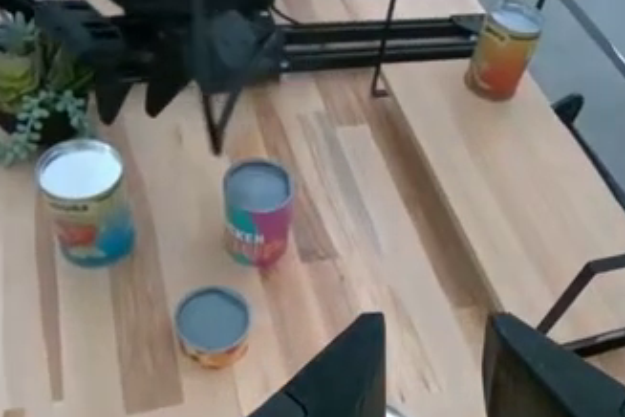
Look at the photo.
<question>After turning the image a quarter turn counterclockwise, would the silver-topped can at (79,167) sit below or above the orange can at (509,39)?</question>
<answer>below</answer>
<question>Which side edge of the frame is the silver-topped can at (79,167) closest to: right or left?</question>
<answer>left</answer>
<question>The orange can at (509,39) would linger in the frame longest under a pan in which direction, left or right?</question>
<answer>right</answer>
